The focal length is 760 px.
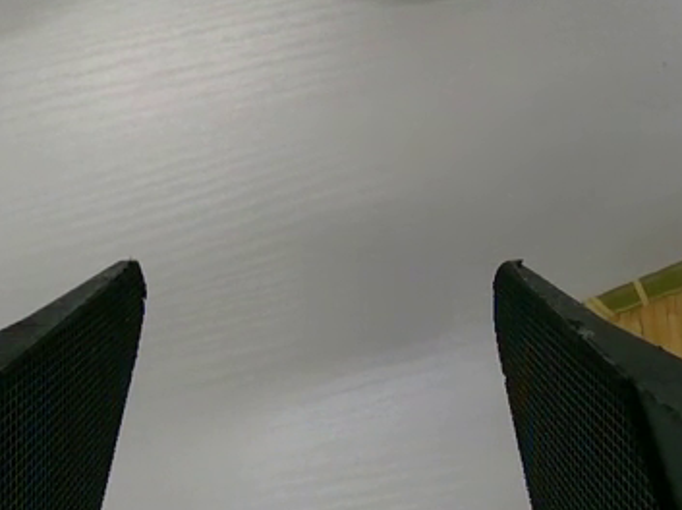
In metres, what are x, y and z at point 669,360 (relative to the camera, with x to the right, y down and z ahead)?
(0.043, 0.013, 0.100)

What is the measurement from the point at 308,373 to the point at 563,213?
0.320ft

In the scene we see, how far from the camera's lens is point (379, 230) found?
24.4 centimetres

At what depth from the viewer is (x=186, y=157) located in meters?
0.243

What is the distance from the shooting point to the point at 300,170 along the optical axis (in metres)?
0.241

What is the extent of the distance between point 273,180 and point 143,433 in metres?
0.098

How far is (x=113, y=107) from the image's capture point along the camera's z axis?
24.1cm

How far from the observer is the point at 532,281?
135mm

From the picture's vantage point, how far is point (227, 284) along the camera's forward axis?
0.823 feet

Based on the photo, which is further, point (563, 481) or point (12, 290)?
point (12, 290)

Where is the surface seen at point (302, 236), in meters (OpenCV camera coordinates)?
(-0.013, -0.006, 0.246)

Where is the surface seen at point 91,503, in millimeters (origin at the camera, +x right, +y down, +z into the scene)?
(-40, 39, 124)

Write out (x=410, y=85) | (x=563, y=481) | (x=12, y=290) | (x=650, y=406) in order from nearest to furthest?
1. (x=650, y=406)
2. (x=563, y=481)
3. (x=410, y=85)
4. (x=12, y=290)

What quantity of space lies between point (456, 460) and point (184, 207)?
0.123 metres

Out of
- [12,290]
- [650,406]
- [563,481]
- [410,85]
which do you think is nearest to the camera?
[650,406]

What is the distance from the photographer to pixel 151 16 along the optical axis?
0.767ft

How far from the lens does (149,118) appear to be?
9.48 inches

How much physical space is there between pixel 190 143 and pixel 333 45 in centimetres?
5.6

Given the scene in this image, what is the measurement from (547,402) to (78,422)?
7.2cm

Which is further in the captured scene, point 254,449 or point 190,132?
point 254,449

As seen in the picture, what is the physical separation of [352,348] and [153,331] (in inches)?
2.63

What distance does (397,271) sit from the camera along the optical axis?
24.6cm

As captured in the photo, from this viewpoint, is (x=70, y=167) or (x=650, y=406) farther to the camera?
(x=70, y=167)
